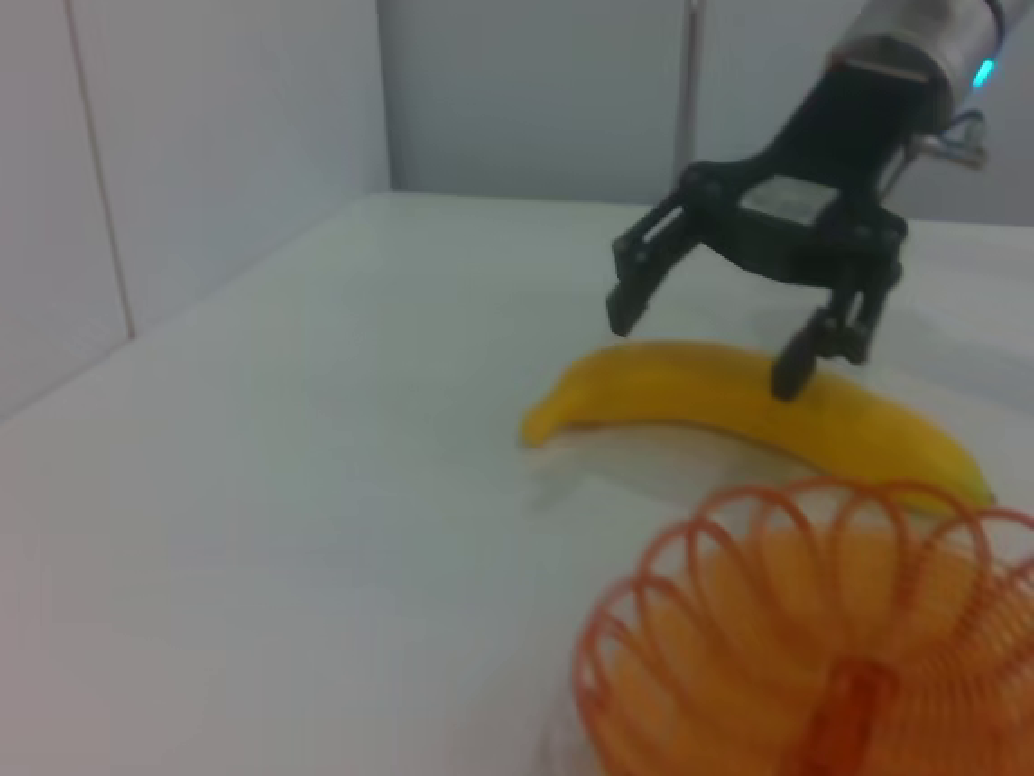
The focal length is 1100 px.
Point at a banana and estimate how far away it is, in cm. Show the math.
Position in the image: (850, 434)
Opposite edges: (558, 385), (957, 442)
Size in pixels = √((957 - 558)² + (442 - 385)²) = 403 px
Physical size ≈ 16.1 cm
Distance from the camera = focal length × physical size / size in pixels = 1100 × 16.1 / 403 = 43.9 cm
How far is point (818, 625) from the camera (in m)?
0.348
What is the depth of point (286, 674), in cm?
35.6
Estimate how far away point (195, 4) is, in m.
0.632
